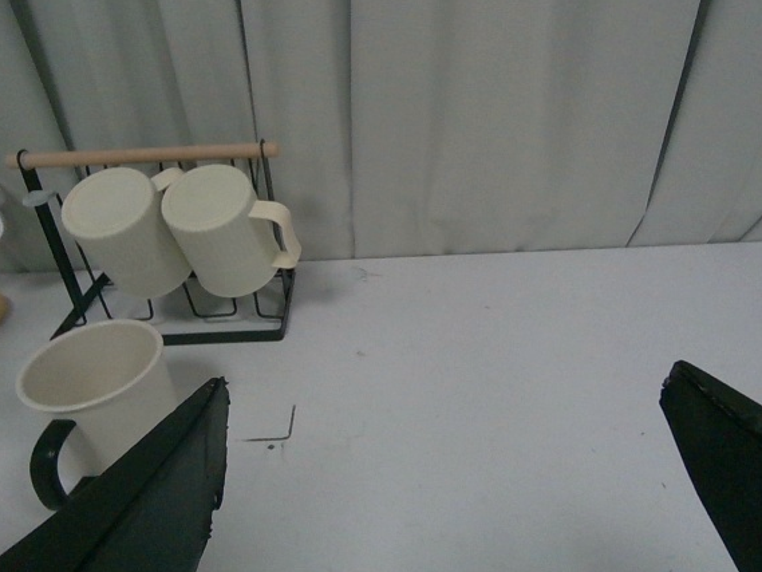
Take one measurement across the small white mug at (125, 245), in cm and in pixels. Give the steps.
Real size ≈ 11.4 cm
Opposite edges: (118, 168), (131, 295)
Size in the image = sqrt((131 - 118)^2 + (295 - 168)^2) = 128 px
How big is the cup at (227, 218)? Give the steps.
Real size ≈ 11.7 cm
Opposite edges: (199, 168), (264, 283)
Size in the image = sqrt((264 - 199)^2 + (283 - 168)^2) = 132 px
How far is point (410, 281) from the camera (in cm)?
61.6
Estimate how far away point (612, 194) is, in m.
0.607
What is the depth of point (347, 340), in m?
0.526
